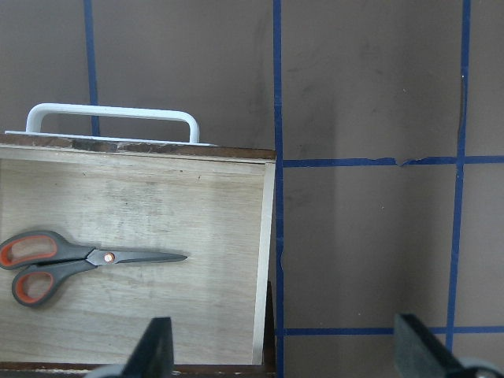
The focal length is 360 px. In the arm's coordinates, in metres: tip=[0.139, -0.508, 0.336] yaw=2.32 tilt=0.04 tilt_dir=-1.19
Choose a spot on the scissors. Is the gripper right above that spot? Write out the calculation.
Scissors: at (53, 259)
Where the gripper would land: (273, 212)
Gap right in the image ≈ -0.226 m
Gap up in the image ≈ -0.025 m
Image right, in the arm's axes = (cos(yaw), sin(yaw)) = (cos(2.32), sin(2.32)) = (-0.681, 0.732)
Image up, in the arm's axes = (-sin(yaw), cos(yaw)) = (-0.732, -0.681)
Move = gap right · image right + gap up · image up = -0.226 · (-0.681, 0.732) + (-0.025) · (-0.732, -0.681) = (0.172, -0.148) m
New position = tip + move = (0.139, -0.508) + (0.172, -0.148) = (0.311, -0.656) m
Distance to move = √(0.172² + (-0.148)²) = 0.227 m
Lined up (within 0.02 m)? 0.227 ≥ 0.02, so no
